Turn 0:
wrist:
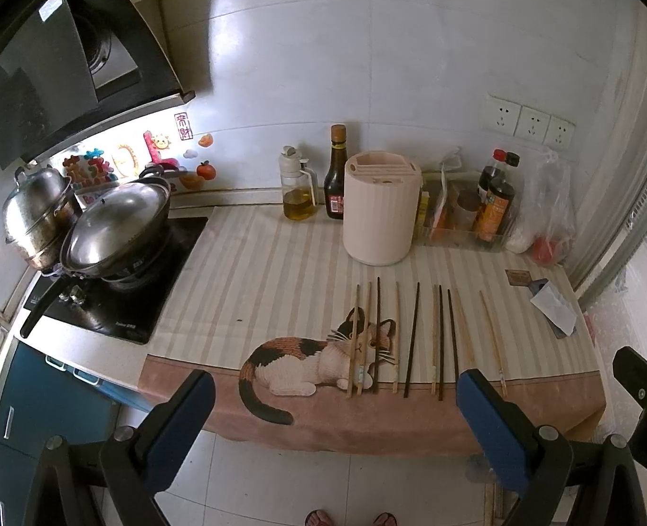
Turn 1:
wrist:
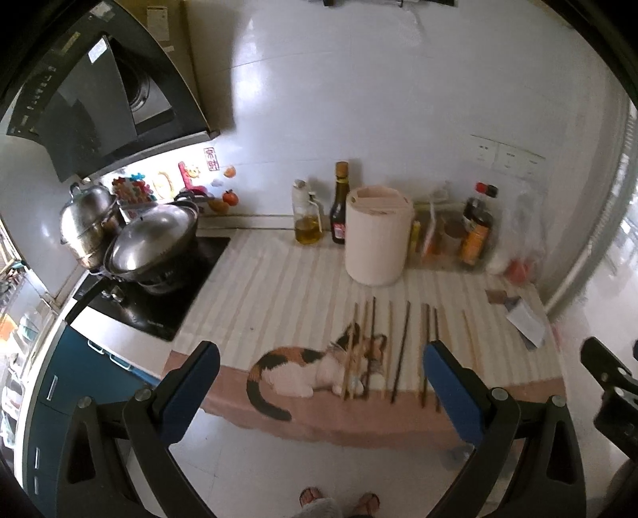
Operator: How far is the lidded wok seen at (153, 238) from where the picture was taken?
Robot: approximately 563 millimeters
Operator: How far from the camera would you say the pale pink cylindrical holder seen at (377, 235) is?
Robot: approximately 490 millimeters
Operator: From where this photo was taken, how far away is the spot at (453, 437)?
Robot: approximately 357 millimeters
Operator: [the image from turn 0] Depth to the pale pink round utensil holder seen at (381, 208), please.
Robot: approximately 514 millimeters
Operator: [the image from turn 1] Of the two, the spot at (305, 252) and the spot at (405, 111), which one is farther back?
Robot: the spot at (305, 252)
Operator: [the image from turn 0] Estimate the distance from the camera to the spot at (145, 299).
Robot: approximately 599 millimeters
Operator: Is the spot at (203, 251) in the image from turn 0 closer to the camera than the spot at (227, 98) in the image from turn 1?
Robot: no
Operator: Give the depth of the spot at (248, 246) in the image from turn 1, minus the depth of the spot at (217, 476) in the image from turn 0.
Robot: -177 millimeters
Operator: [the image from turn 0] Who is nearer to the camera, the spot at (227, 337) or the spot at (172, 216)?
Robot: the spot at (227, 337)
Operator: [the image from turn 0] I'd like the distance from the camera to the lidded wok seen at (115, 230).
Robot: approximately 541 millimeters
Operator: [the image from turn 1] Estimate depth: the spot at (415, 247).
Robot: approximately 610 millimeters
